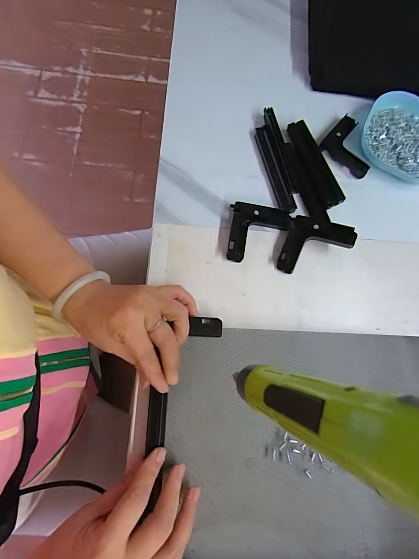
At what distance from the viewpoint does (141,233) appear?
57.9 centimetres

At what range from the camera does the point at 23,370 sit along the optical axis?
0.224m

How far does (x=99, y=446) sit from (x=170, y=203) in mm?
416

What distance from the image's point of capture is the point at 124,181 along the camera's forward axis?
1.193 metres

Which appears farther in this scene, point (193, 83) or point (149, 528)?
point (193, 83)

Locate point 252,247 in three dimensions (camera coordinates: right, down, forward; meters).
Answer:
(0.054, -0.040, 0.359)

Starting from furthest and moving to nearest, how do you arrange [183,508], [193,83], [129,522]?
[193,83]
[183,508]
[129,522]

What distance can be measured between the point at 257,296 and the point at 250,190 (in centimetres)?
13.9

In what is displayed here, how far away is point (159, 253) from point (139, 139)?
1.081 meters

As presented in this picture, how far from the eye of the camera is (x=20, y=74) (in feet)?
4.288

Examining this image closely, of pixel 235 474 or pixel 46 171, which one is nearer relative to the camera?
pixel 235 474

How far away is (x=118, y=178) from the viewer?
47.03 inches

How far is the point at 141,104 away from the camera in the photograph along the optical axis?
4.216 feet

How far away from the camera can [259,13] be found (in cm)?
46.7

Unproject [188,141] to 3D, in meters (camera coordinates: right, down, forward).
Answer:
(-0.029, -0.186, 0.391)

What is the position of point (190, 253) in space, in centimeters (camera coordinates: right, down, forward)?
(-2.4, -3.2, 35.3)

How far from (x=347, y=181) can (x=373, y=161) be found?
0.161 feet

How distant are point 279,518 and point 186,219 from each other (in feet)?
1.118

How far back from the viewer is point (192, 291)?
0.341 metres

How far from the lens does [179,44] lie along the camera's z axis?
1.410 ft

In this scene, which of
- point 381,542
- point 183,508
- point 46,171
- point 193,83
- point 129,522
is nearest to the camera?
point 129,522

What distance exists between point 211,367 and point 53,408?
19.6cm

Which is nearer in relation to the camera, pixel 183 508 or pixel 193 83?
pixel 183 508
